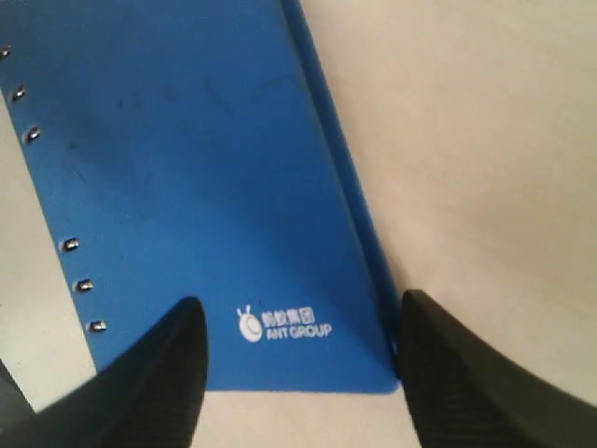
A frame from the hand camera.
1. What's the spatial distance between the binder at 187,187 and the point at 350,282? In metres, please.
Around 0.063 metres
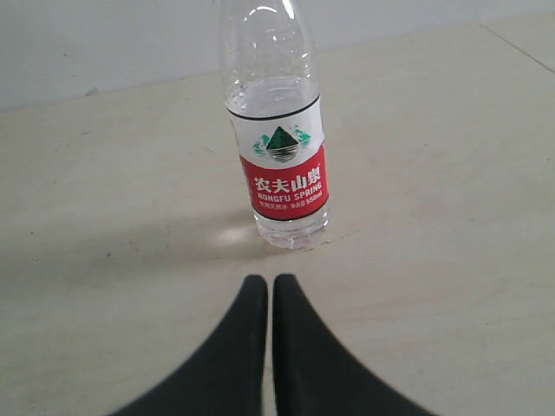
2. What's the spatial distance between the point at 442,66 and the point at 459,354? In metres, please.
Around 0.411 metres
